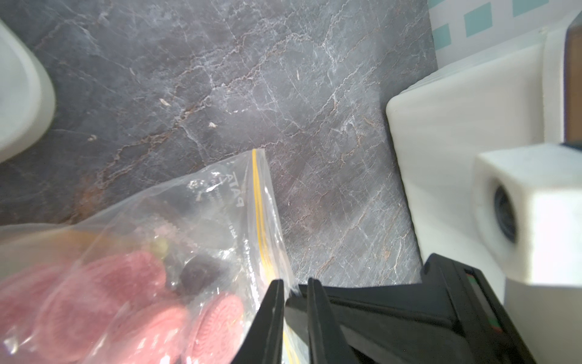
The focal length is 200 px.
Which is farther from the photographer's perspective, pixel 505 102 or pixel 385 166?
pixel 385 166

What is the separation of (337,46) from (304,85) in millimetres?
59

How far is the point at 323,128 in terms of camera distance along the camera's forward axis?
0.195 metres

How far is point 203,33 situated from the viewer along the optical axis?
5.38 inches

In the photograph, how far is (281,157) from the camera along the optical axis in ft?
0.564

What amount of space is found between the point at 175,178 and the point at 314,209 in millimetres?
118

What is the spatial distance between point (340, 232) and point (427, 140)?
0.127m

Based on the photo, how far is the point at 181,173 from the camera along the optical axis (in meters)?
0.133

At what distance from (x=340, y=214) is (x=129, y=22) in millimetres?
209

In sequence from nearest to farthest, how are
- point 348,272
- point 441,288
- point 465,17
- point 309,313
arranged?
point 309,313 < point 441,288 < point 348,272 < point 465,17

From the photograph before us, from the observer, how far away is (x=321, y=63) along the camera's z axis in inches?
7.52

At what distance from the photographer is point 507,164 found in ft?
0.199

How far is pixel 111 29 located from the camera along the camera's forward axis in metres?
0.112

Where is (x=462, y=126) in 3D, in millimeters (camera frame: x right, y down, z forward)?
(150, -42, 181)

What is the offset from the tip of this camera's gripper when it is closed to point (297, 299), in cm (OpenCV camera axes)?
(0.2, 1.0, 1.2)

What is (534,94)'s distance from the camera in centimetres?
13.9

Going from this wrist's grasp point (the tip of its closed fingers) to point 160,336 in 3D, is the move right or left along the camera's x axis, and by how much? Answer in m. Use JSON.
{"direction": "left", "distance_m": 0.063}

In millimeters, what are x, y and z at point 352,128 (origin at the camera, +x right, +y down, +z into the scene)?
(63, -48, 217)

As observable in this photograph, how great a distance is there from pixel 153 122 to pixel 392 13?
0.934 ft

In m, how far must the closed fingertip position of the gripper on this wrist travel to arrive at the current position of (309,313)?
0.019

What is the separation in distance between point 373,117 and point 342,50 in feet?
0.246

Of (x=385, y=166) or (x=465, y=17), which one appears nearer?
(x=385, y=166)

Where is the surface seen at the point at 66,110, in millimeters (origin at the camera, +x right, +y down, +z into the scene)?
(-117, -32, 104)

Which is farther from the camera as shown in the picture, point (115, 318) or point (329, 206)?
point (329, 206)

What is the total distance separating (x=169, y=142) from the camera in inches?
5.06

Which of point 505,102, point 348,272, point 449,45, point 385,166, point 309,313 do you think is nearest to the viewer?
point 309,313

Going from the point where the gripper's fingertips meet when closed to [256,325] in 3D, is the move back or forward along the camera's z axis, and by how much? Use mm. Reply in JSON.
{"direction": "back", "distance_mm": 28}
